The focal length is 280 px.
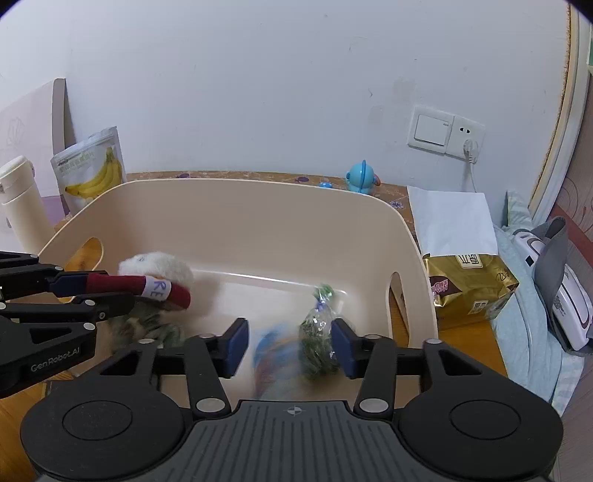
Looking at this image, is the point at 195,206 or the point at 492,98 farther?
the point at 492,98

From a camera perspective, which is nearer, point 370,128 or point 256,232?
point 256,232

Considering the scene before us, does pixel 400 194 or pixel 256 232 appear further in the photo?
pixel 400 194

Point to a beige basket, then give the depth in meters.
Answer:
(259, 222), 0.271 meters

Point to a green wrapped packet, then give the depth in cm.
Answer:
(318,334), 23.8 cm

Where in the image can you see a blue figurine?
[359,181]

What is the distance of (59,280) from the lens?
5.48 inches

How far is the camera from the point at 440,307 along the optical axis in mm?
231

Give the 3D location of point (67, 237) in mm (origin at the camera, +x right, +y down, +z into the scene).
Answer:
(-211, -22, 192)

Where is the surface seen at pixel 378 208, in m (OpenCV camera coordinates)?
(0.073, -0.046, 0.232)

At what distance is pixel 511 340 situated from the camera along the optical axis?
263 millimetres

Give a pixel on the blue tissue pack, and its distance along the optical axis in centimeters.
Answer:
[274, 352], 24.2 centimeters

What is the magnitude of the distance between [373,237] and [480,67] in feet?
1.535

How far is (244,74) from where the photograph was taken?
0.417 meters

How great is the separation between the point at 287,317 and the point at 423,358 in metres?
0.197

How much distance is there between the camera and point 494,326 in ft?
0.891

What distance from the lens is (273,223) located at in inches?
10.60

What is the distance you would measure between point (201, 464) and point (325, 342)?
0.201m

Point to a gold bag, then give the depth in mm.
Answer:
(466,286), 232 mm

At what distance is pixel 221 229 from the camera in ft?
0.921

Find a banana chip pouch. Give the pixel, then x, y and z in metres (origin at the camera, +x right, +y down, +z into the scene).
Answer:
(91, 166), at (-0.319, -0.148, 0.330)

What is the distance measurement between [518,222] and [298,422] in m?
0.703

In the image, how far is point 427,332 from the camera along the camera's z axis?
0.138 metres
